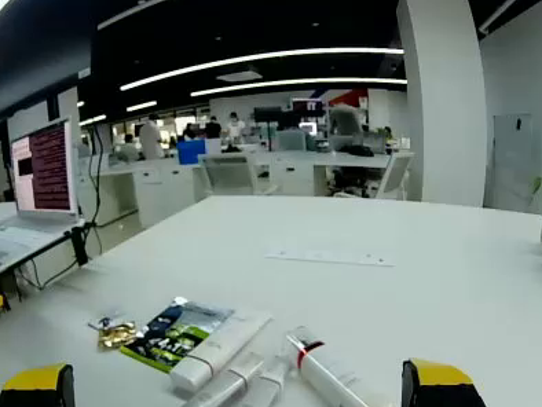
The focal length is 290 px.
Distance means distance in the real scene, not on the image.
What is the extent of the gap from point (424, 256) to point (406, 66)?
2.951 m

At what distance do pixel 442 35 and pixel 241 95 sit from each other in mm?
4313

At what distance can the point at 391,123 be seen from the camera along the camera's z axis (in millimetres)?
5791

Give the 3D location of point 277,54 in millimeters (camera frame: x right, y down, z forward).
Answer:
(178, -2736, 4839)

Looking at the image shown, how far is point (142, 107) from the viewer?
5.444 meters

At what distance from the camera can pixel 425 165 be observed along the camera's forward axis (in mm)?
2538

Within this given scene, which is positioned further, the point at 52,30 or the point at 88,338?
the point at 52,30

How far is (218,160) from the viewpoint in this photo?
2.284 metres

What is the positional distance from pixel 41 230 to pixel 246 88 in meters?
5.708

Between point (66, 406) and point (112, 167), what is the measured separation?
13.828 ft

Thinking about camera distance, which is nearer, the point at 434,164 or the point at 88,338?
the point at 88,338

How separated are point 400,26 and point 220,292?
11.247 feet

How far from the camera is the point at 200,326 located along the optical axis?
0.408 metres

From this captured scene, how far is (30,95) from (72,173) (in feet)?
0.710

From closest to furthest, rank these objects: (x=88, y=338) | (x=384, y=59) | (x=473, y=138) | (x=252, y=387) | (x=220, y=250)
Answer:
(x=252, y=387) → (x=88, y=338) → (x=220, y=250) → (x=473, y=138) → (x=384, y=59)

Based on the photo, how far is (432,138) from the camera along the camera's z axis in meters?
2.453

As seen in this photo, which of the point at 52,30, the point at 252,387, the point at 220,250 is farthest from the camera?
the point at 220,250

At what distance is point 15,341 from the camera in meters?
0.319

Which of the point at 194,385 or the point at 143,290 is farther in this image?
the point at 143,290

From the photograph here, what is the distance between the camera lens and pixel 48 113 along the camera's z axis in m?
0.594

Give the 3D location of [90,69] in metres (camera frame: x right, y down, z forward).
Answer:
(-0.308, -0.252, 0.406)

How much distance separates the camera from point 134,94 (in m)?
5.363

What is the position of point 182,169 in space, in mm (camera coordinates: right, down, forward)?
(-863, -344, 2765)
